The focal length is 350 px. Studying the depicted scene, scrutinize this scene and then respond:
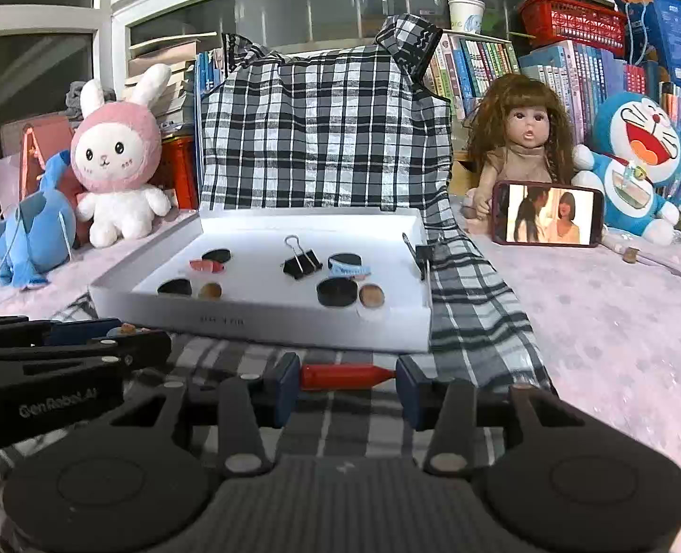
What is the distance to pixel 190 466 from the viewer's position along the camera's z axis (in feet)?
0.170

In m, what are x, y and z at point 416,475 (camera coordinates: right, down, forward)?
(0.013, 0.034, 0.053)

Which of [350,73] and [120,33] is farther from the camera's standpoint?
[120,33]

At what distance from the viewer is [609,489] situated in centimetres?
3.8

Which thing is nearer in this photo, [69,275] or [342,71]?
[69,275]

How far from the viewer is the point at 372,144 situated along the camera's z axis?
19.90 inches

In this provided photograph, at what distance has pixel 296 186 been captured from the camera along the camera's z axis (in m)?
0.525

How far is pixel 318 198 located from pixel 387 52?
26.7 cm

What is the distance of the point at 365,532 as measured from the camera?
40 millimetres

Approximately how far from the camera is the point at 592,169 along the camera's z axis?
422 mm

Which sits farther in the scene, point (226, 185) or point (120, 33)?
point (120, 33)

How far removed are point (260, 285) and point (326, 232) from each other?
14.2cm

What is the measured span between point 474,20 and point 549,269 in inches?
21.44

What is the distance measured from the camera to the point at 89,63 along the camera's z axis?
2.086 ft

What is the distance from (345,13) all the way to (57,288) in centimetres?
83.4

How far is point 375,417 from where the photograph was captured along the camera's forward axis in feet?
0.609

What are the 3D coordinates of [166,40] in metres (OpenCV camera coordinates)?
(-0.335, -0.451, 0.500)

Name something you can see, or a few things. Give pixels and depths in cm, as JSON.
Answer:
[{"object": "white box", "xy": [257, 323], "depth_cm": 24.5}, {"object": "pink bedspread", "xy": [634, 316], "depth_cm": 24.2}]
